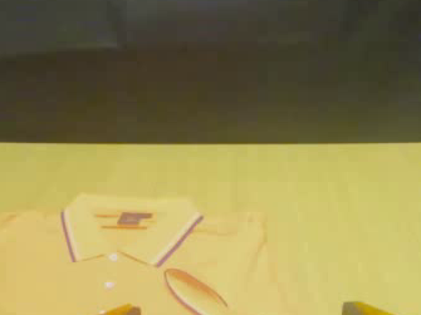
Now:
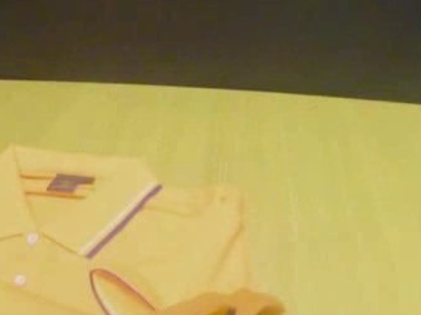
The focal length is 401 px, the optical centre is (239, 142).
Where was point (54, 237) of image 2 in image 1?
[131, 255]
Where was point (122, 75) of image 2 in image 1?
[158, 136]
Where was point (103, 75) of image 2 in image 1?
[142, 136]
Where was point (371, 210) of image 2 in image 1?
[360, 223]
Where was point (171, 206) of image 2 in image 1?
[214, 228]
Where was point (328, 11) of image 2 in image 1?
[316, 76]
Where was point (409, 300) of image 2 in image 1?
[392, 281]
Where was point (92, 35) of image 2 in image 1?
[132, 104]
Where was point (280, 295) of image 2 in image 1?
[299, 282]
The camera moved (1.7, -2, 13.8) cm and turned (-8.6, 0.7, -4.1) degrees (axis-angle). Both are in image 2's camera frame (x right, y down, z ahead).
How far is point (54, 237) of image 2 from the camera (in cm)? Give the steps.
Match in image 1: (131, 255)
Lens distortion: too large to triangulate
Estimated depth ≈ 29.3 cm
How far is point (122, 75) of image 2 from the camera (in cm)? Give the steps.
Match in image 1: (158, 136)
Lens distortion: too large to triangulate
Estimated depth ≈ 51.3 cm
